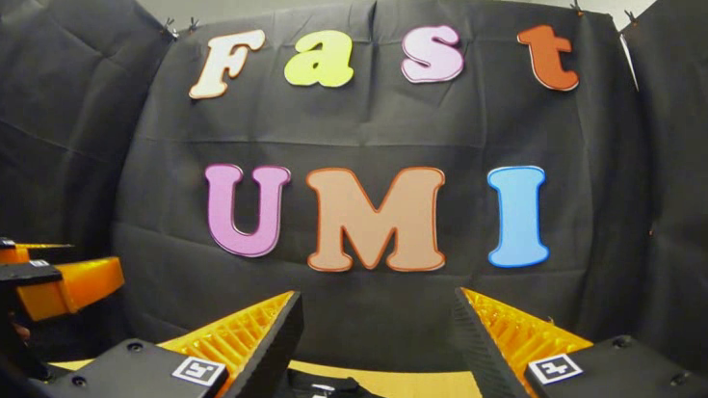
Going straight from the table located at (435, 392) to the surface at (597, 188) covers 77 centimeters.
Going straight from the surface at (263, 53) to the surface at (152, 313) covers 114 centimeters.
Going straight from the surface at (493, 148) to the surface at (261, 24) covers 103 centimeters.
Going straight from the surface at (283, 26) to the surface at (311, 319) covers 116 centimeters.
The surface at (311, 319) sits 81 centimeters from the camera.
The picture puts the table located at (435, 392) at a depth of 62 centimeters.
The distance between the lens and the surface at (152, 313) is 88 centimeters.
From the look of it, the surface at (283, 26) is 104 centimeters from the camera.
